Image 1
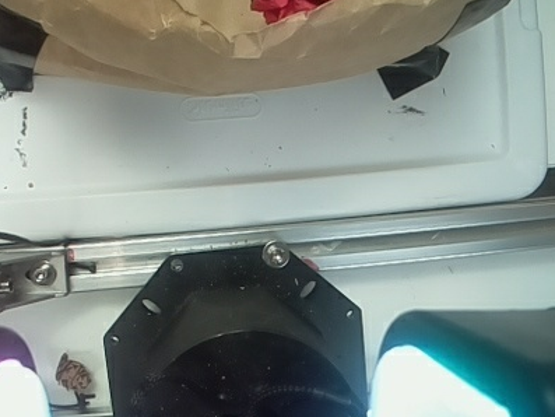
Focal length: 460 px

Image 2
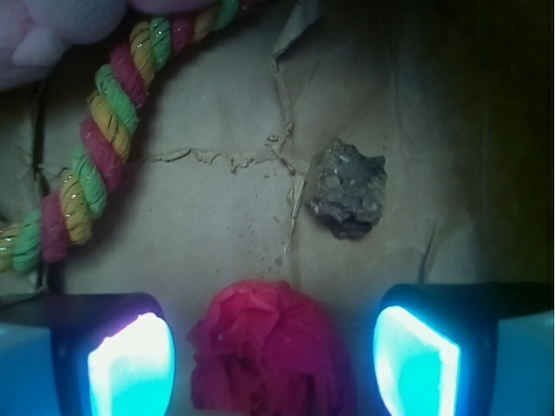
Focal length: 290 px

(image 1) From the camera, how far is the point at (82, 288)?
286 millimetres
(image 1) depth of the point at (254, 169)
298 millimetres
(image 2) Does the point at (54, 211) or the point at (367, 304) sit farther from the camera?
the point at (367, 304)
